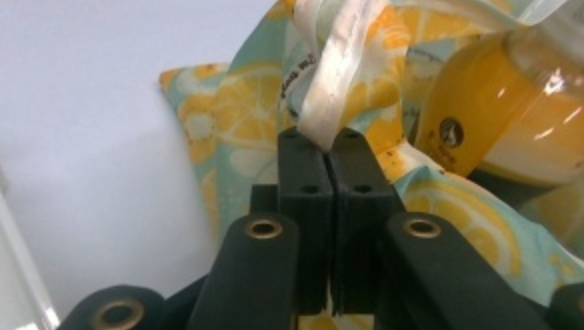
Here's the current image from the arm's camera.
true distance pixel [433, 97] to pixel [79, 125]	200 mm.
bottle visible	Yes.
